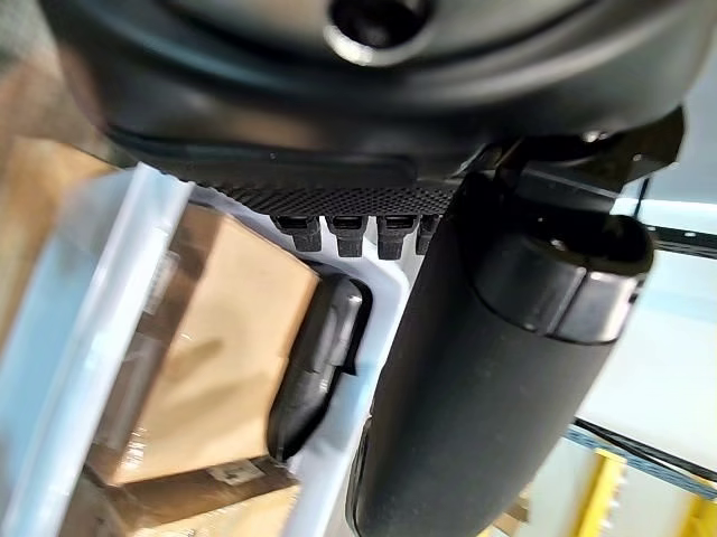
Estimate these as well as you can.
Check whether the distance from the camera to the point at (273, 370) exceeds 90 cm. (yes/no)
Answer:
no
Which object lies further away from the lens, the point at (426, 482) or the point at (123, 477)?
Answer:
point at (123, 477)
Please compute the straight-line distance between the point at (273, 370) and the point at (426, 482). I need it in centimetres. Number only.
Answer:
45.4
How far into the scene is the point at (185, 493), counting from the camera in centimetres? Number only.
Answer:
39.8
